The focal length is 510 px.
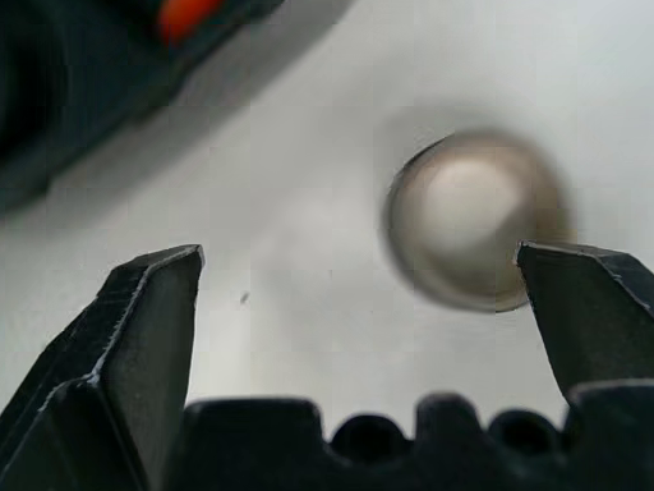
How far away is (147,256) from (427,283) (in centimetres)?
8.0

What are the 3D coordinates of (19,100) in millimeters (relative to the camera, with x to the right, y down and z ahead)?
(-74, -35, 120)

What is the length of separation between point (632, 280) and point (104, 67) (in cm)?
12.1

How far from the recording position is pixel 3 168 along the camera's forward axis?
114mm

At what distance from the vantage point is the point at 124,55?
0.124 m

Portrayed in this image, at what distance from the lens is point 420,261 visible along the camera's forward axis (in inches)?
5.68

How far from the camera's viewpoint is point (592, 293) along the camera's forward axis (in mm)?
78

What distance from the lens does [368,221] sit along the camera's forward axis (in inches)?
5.71

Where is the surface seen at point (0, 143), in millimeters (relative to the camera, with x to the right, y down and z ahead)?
(-77, -24, 117)

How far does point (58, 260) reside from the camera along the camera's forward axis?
13.2 centimetres

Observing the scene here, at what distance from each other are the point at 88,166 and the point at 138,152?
0.014 m

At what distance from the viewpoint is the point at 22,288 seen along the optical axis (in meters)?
0.130

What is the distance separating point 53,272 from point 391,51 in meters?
0.116

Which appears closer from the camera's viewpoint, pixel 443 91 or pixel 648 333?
pixel 648 333

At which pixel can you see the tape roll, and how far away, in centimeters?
[475, 218], 14.8 centimeters

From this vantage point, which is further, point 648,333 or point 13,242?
point 13,242

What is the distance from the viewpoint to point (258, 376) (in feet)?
0.442
